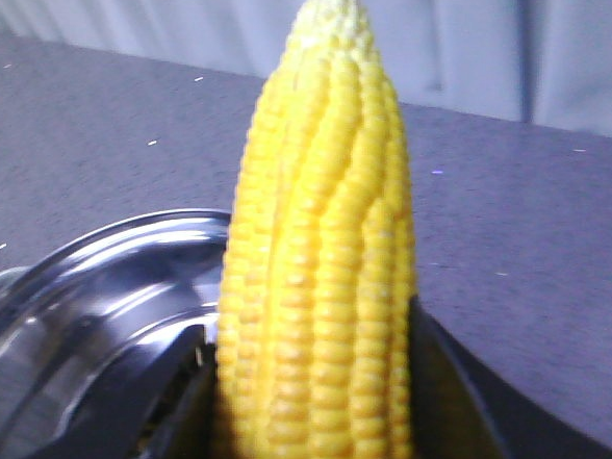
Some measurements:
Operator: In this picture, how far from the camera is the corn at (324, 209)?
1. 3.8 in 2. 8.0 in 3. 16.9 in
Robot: 1
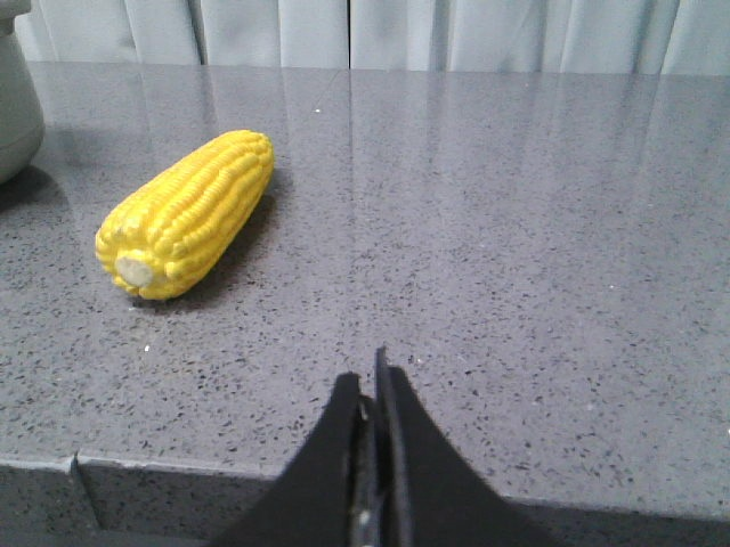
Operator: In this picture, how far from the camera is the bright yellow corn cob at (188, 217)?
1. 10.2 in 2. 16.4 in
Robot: 1
